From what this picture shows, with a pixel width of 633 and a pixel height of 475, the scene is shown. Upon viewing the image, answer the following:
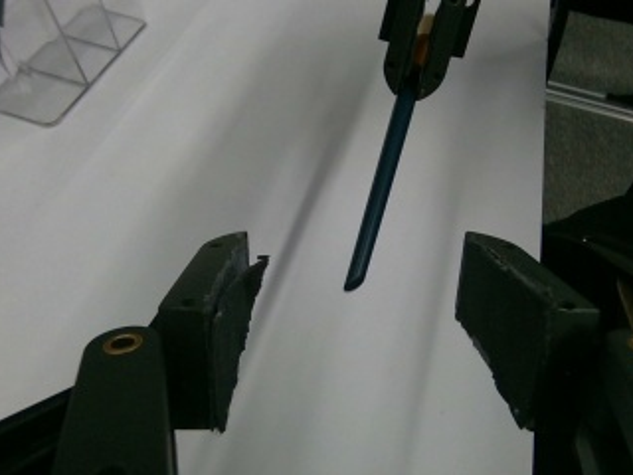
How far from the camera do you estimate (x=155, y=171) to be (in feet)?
0.90

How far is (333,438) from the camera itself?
0.20 metres

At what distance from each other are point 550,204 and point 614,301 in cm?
86.2

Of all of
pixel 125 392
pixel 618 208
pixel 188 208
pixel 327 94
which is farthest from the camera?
pixel 618 208

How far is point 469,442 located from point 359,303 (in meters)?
0.09

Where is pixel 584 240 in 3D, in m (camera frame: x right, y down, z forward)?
(0.247, 0.003, 0.392)

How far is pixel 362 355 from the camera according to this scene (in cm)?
22.4

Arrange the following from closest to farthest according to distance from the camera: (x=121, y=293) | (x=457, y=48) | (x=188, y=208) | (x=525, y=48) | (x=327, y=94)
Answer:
(x=457, y=48) → (x=121, y=293) → (x=188, y=208) → (x=327, y=94) → (x=525, y=48)

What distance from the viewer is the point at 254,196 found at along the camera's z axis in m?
0.27

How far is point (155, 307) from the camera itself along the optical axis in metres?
0.23

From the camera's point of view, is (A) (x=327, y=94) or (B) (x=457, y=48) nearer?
(B) (x=457, y=48)

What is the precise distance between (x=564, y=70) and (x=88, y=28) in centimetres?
150.2

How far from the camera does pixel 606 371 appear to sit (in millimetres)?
64

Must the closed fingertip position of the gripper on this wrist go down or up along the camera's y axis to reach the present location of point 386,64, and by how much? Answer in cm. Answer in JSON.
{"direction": "up", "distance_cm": 7.8}

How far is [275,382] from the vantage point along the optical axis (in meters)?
0.21

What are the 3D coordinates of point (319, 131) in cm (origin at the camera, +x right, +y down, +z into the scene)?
(0.2, -7.4, 29.9)

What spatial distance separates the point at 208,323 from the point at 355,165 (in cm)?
22.7

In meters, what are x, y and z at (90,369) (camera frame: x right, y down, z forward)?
(-0.033, 0.019, 0.062)

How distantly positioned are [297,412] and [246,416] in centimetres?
2.5

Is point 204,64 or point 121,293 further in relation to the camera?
point 204,64

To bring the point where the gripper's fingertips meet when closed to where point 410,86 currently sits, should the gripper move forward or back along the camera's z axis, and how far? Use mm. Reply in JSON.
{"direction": "forward", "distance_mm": 61}

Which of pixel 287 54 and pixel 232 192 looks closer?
pixel 232 192

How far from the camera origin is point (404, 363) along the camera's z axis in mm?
223

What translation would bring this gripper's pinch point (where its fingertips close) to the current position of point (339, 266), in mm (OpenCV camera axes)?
(3, 9, 135)

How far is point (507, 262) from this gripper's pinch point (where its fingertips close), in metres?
0.04

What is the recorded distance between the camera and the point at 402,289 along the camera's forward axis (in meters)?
0.24

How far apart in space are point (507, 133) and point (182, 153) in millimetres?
228
